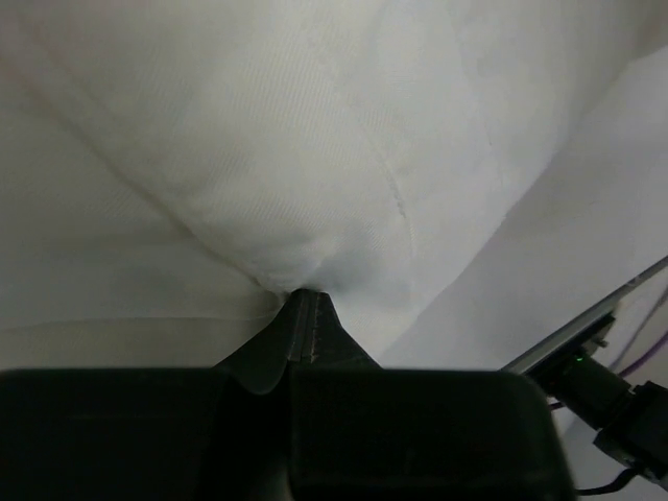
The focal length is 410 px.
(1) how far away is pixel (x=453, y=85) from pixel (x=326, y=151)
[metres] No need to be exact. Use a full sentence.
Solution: Pixel (x=453, y=85) lies at a distance from pixel (x=326, y=151) of about 0.06 meters.
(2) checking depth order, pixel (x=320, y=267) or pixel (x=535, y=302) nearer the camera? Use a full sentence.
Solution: Measured from the camera, the closer of pixel (x=320, y=267) and pixel (x=535, y=302) is pixel (x=320, y=267).
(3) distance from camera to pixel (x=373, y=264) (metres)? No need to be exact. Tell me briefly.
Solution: By my estimate, pixel (x=373, y=264) is 0.16 meters from the camera.
